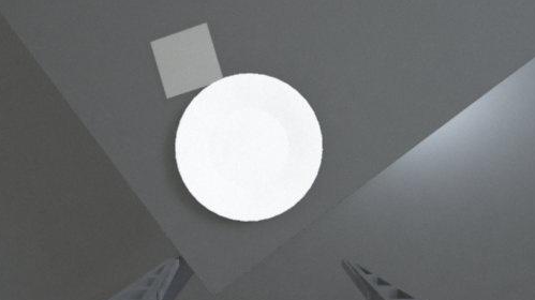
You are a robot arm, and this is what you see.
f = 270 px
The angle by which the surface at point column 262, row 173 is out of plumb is 90 deg.
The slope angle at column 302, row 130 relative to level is 26 deg.
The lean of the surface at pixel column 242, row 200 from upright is 66 deg.
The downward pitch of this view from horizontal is 86 deg.
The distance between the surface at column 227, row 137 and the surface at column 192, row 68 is 0.13 m.
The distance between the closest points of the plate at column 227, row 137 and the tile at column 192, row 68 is 0.02 m.
